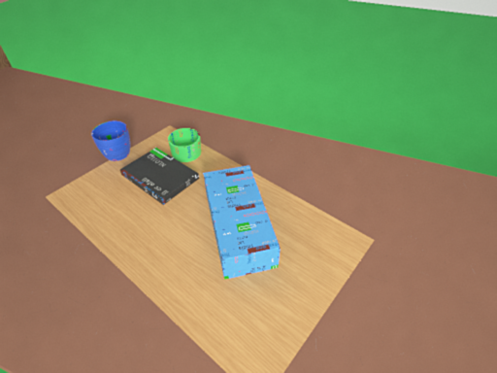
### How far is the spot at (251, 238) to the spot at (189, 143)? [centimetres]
around 30.4 cm

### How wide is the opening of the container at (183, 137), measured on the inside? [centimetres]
around 5.6 cm

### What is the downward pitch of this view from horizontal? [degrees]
around 45 deg

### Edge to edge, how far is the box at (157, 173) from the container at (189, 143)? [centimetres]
around 0.7 cm

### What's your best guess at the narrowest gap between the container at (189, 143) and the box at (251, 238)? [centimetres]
around 9.5 cm

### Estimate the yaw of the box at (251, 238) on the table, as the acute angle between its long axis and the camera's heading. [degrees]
around 14 deg

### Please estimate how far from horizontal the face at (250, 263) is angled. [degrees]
around 90 deg

